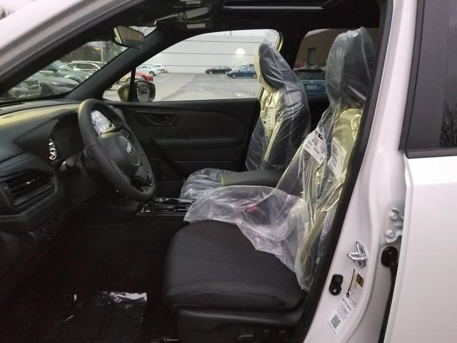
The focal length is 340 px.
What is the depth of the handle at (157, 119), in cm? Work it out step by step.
Edge pixels: (134, 116), (180, 117)
True size ≈ 29.2 cm
Size in pixels = √((180 - 134)² + (117 - 116)²) = 46 px
Distance from the camera = focal length · true size / size in pixels = 340 · 29.2 / 46 = 215.8 cm
